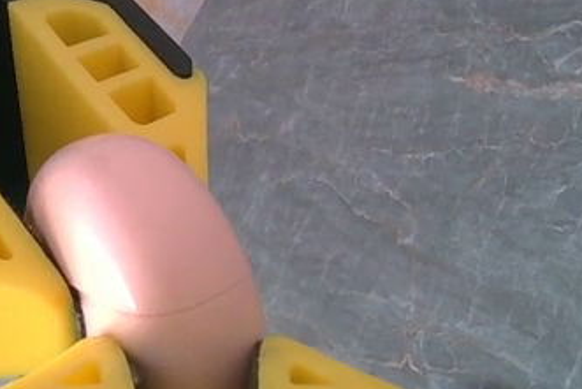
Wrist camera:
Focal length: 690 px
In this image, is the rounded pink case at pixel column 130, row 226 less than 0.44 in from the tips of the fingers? no
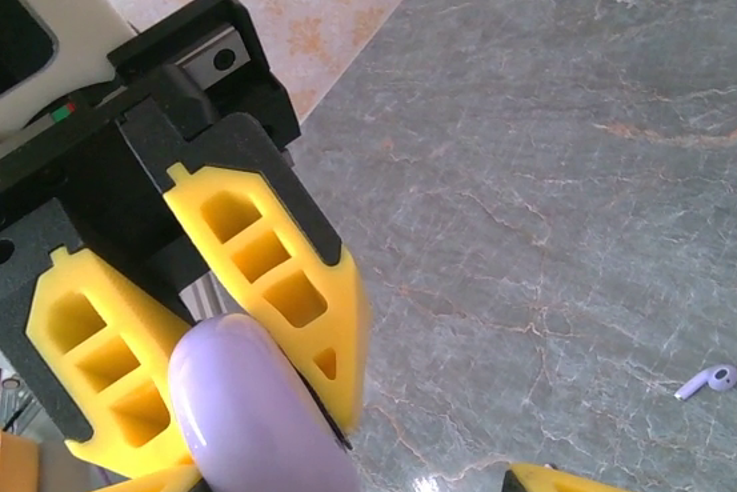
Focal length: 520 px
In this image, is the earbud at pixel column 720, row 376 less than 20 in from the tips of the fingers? yes
